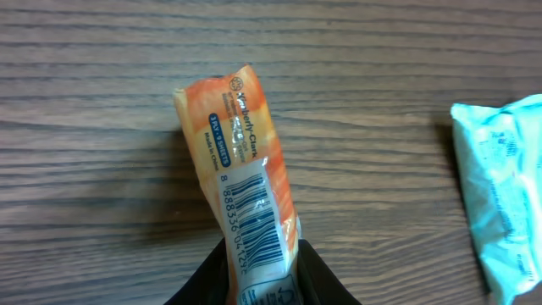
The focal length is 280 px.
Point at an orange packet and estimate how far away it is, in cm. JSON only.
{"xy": [221, 105], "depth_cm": 7.8}
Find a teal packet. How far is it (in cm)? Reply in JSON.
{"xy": [497, 134], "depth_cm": 15.4}
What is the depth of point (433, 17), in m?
0.178
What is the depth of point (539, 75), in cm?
20.5
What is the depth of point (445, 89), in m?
0.177
